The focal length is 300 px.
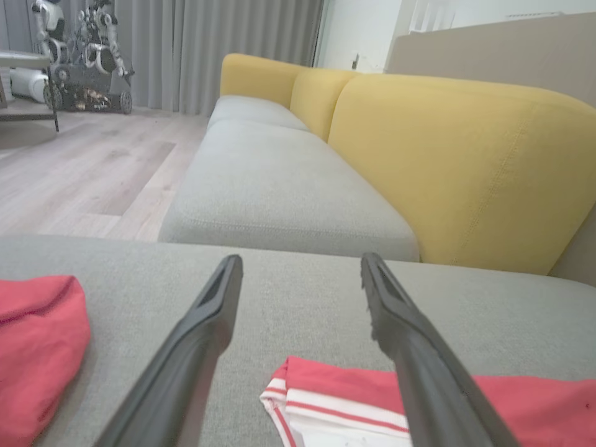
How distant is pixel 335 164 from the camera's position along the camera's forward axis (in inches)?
39.88

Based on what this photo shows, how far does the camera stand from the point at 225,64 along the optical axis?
8.586 ft

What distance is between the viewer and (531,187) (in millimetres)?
576

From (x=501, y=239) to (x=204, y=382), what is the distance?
2.354 feet

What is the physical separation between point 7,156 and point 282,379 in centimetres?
198.2

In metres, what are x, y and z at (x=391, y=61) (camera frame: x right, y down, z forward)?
(0.515, -0.895, 1.690)

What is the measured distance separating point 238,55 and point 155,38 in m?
1.09

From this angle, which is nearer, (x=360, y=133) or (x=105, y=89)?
(x=360, y=133)

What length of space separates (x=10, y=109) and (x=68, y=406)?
10.256 feet

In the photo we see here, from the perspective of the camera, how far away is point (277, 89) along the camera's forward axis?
2639 millimetres

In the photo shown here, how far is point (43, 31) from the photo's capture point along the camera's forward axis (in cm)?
258.4

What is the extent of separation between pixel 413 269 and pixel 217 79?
3463 millimetres

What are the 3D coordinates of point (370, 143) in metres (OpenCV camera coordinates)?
(0.260, -0.286, 1.089)

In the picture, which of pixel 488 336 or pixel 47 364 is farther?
pixel 488 336

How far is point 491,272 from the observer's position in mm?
520

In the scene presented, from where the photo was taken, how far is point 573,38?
2.434 feet

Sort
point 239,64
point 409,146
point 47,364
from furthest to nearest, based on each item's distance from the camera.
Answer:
1. point 239,64
2. point 409,146
3. point 47,364

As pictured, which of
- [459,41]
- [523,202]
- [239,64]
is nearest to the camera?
[523,202]

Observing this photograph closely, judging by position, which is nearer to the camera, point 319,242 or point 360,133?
point 319,242

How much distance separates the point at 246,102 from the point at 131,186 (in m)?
1.09

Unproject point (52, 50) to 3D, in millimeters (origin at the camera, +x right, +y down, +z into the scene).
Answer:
(-2178, -1539, 2660)

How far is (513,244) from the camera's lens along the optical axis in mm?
637

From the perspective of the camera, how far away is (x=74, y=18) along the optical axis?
9.220 feet
